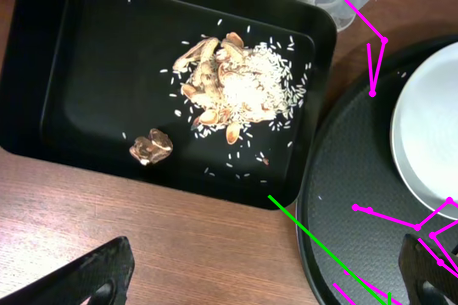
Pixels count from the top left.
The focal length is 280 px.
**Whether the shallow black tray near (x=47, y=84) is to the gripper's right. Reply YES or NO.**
NO

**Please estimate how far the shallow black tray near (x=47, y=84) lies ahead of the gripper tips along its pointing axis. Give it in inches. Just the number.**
7.6

